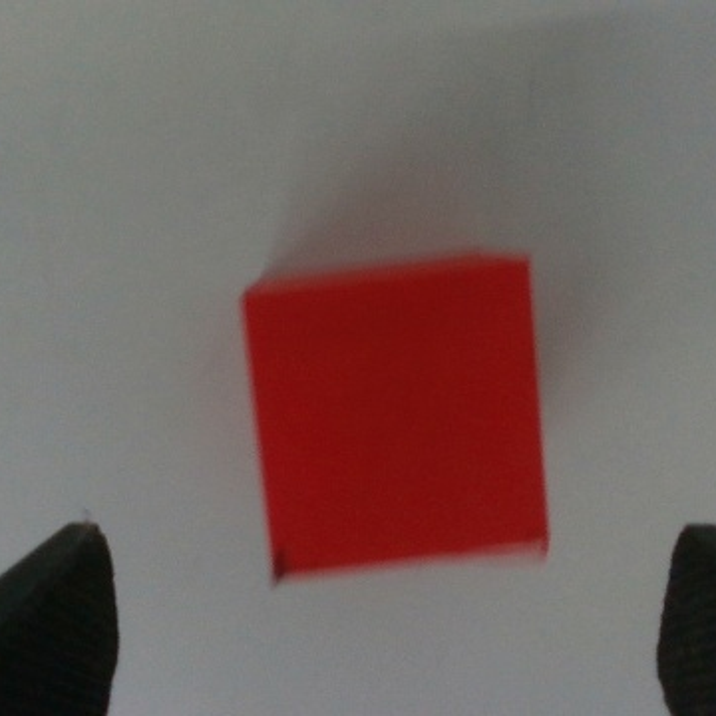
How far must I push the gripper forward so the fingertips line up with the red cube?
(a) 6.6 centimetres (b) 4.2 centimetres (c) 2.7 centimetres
b

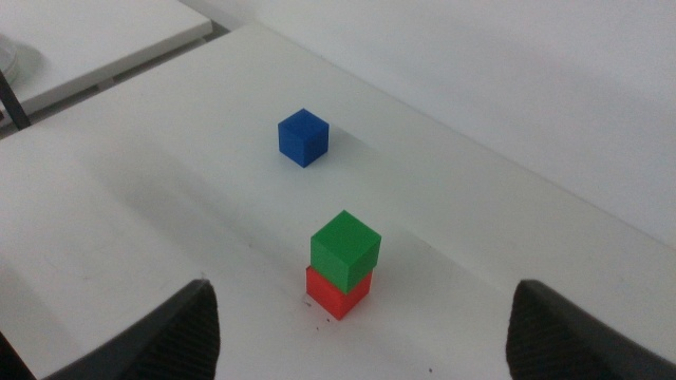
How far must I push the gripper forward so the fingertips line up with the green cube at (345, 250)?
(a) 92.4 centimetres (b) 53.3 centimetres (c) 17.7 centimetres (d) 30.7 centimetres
d

